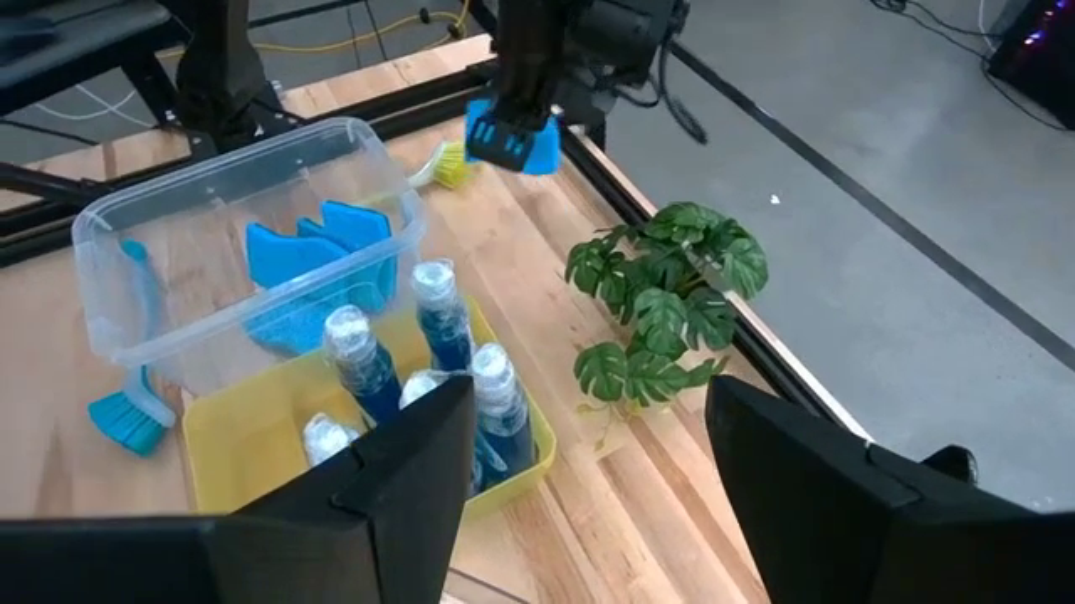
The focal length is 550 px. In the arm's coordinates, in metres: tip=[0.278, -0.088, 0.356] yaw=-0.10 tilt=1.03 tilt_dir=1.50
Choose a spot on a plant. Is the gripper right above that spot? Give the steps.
Plant: at (662, 294)
Where the gripper would land: below the picture
Error right in the picture ≈ 0.071 m
Error up in the picture ≈ 0.233 m
Picture right, in the arm's axes = (cos(yaw), sin(yaw)) = (cos(-0.10), sin(-0.10)) = (0.995, -0.100)
Picture up, in the arm's axes = (-sin(yaw), cos(yaw)) = (0.100, 0.995)
Move = error right × picture right + error up × picture up = 0.071 × (0.995, -0.100) + 0.233 × (0.100, 0.995) = (0.094, 0.225) m
Goal = tip + move = (0.278, -0.088) + (0.094, 0.225) = (0.372, 0.137) m
Distance to move = √(0.094² + 0.225²) = 0.244 m
Lined up (within 0.02 m)? 0.244 ≥ 0.02, so no
